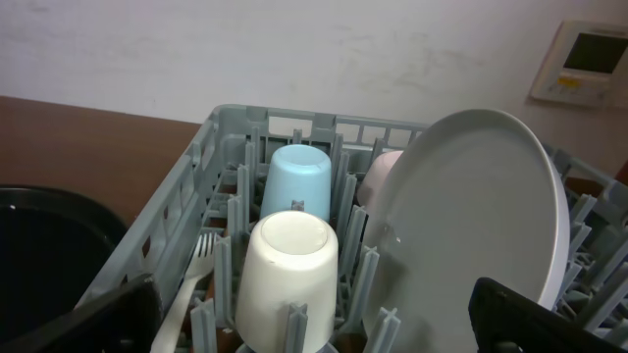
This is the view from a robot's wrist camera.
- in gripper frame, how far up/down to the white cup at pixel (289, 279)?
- Shift 64 millimetres down.
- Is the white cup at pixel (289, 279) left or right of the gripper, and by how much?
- Maybe 13 millimetres left.
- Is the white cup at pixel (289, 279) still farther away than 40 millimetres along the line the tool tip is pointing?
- Yes
